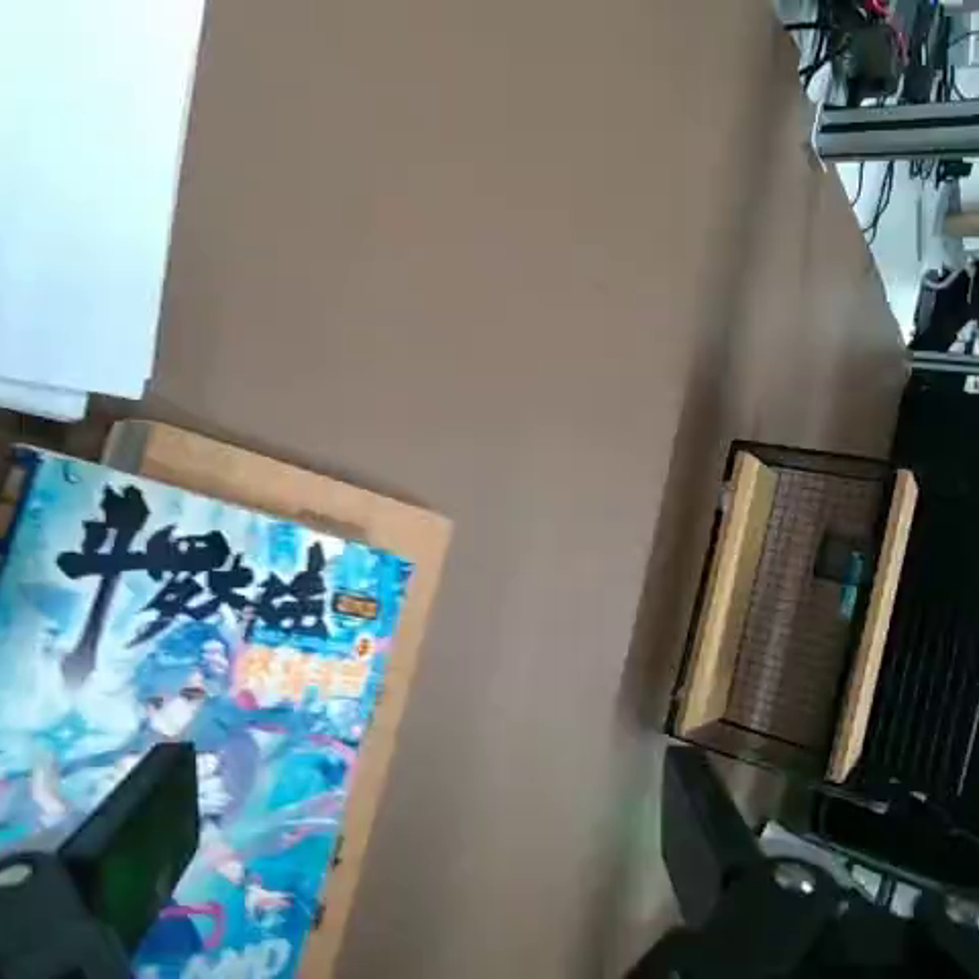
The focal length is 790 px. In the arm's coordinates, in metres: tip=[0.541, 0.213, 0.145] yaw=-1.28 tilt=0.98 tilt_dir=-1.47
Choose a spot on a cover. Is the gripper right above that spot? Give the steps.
Cover: pixel (156, 674)
Spot straight below the gripper: (127, 624)
Error right in the image ≈ 0.006 m
Error up in the image ≈ -0.018 m
Image right, in the arm's axes = (cos(yaw), sin(yaw)) = (cos(-1.28), sin(-1.28)) = (0.287, -0.958)
Image up, in the arm's axes = (-sin(yaw), cos(yaw)) = (0.958, 0.287)
Move = error right × image right + error up × image up = 0.006 × (0.287, -0.958) + (-0.018) × (0.958, 0.287) = (-0.016, -0.011) m
Target = tip + move = (0.541, 0.213) + (-0.016, -0.011) = (0.525, 0.202) m
Distance to move = √((-0.016)² + (-0.011)²) = 0.019 m
Lined up (within 0.02 m)? 0.019 < 0.02, so yes
